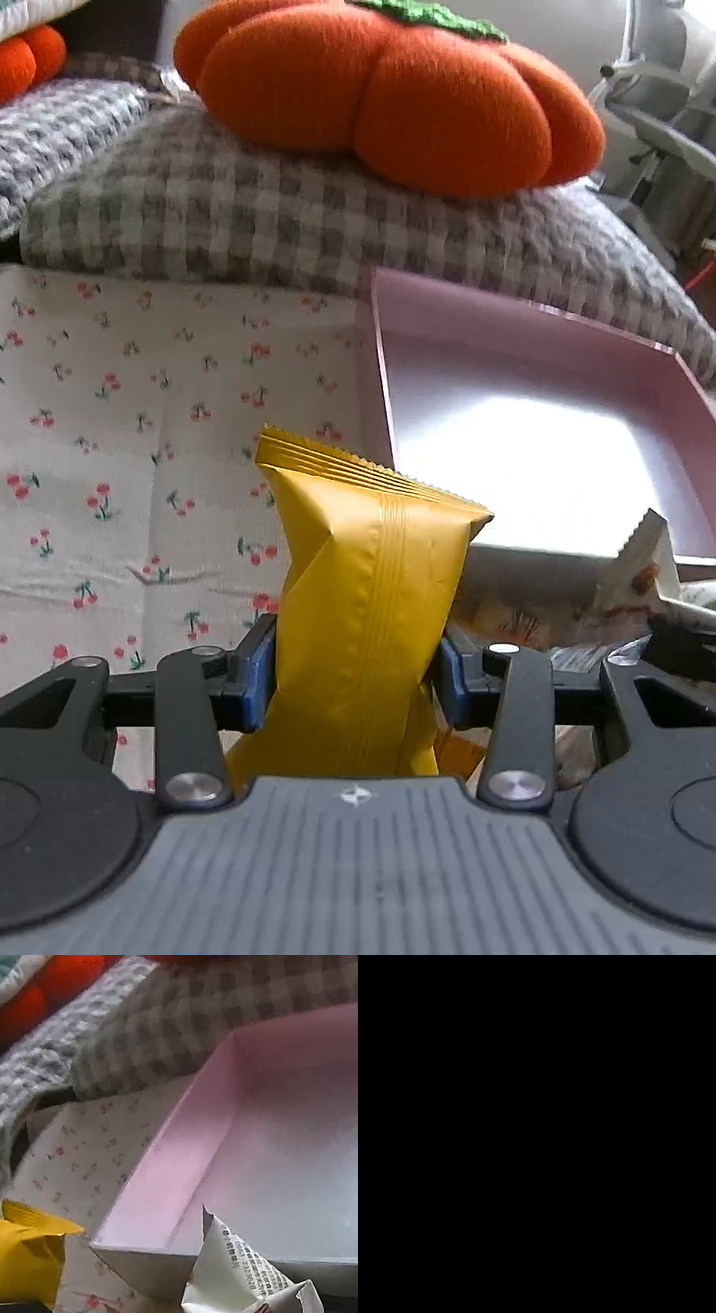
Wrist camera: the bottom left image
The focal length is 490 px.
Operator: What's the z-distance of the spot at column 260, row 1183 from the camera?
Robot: 277 millimetres
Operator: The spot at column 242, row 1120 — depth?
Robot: 336 millimetres
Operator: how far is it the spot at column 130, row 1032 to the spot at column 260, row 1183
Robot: 239 millimetres
